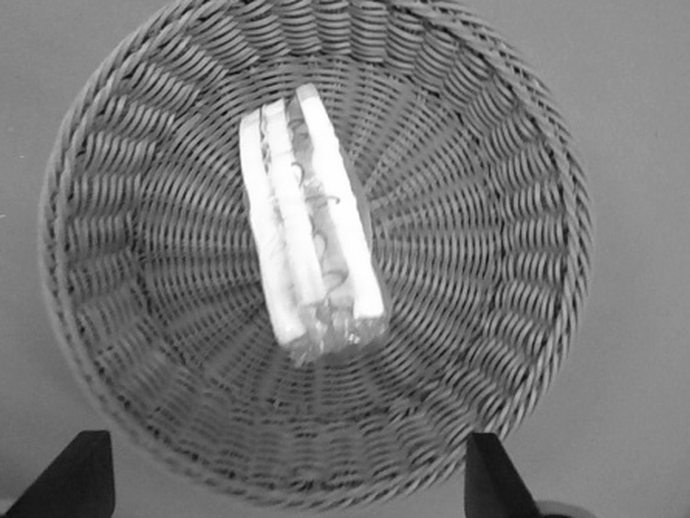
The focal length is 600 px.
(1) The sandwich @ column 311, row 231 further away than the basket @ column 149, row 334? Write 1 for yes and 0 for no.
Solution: 0
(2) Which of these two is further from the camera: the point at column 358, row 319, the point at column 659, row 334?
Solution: The point at column 659, row 334 is the more distant one.
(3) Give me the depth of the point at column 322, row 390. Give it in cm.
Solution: It's about 36.4 centimeters away.
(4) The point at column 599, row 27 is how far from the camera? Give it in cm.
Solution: 35.7 centimeters.
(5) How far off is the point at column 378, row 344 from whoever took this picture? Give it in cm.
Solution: Looks like 35.7 centimeters.
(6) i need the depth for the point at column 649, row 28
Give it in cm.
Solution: Its depth is about 35.8 centimeters.
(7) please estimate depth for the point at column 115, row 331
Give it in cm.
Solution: 33.9 centimeters, roughly.
